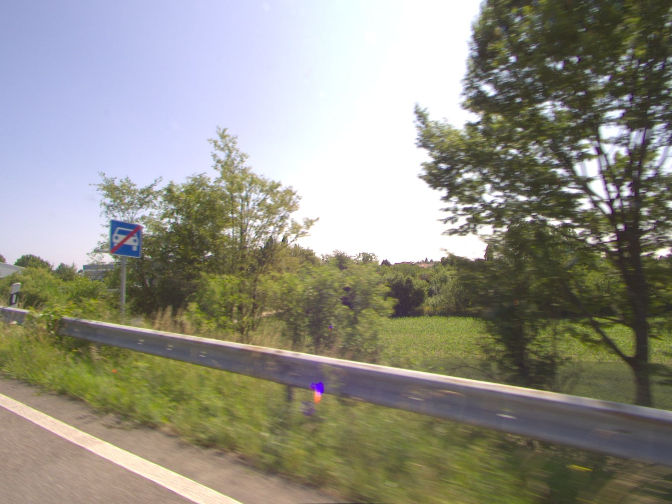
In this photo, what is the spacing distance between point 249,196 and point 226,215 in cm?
252

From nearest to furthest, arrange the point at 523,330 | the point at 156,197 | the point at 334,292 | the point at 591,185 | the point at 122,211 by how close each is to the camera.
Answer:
the point at 591,185
the point at 523,330
the point at 334,292
the point at 122,211
the point at 156,197

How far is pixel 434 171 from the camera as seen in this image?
929cm

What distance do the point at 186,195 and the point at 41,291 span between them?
58.6 feet

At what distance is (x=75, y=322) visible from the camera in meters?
6.65

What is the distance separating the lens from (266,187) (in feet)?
42.2

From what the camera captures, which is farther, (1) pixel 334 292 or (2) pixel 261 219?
(2) pixel 261 219

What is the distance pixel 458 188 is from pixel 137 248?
6.09 meters

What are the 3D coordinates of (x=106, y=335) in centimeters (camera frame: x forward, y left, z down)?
(606, 334, 118)

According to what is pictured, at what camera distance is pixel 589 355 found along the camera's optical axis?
27.3m

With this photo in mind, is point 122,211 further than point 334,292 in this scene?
Yes

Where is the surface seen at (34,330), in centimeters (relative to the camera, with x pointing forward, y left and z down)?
(678, 490, 122)

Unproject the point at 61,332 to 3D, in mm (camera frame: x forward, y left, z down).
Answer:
(6843, 4507, 1275)

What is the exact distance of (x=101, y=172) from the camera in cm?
1530

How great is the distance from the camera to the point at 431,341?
34.8 m

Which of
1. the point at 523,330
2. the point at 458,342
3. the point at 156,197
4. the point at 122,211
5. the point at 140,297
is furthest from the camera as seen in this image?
the point at 458,342

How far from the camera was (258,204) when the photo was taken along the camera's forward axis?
13.0 metres

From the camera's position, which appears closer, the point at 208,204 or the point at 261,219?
the point at 208,204

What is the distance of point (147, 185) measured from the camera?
15.9m

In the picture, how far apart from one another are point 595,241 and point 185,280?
1068 cm

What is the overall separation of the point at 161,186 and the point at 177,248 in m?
1.96

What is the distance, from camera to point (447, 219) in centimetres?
920

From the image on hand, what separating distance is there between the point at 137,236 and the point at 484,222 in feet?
24.5
